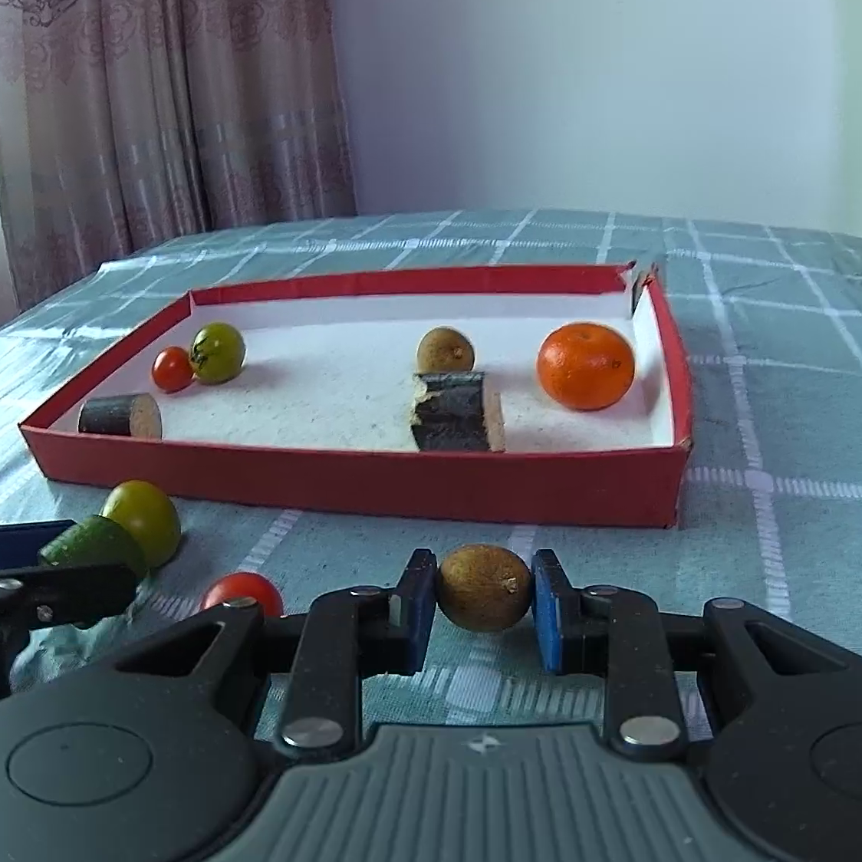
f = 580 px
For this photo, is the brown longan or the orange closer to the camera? the brown longan
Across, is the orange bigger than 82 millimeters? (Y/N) N
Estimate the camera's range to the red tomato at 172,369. 306 millimeters
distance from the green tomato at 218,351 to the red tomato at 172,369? 35 millimeters
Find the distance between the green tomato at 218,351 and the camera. 303 millimeters
